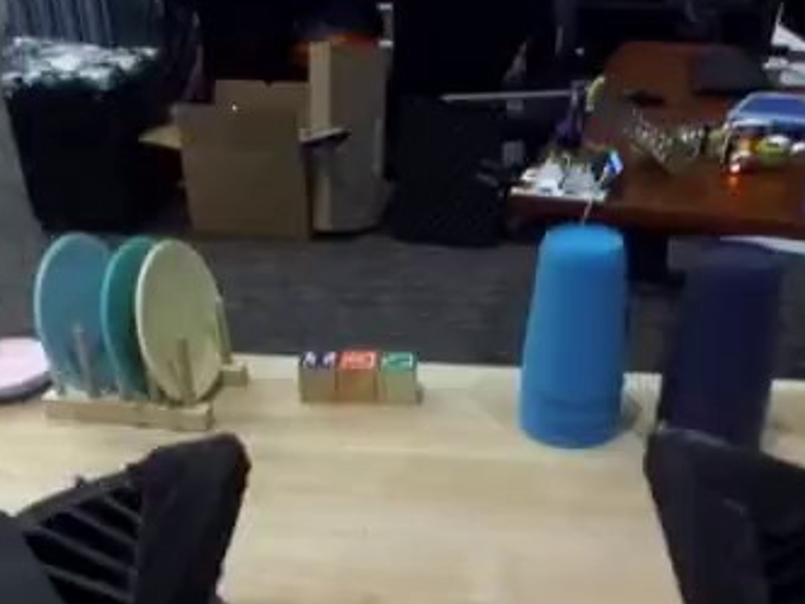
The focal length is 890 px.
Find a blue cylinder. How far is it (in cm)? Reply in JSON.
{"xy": [571, 355], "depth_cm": 59.3}
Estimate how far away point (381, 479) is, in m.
0.590
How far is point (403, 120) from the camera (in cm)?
319.8
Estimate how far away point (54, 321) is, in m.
0.610
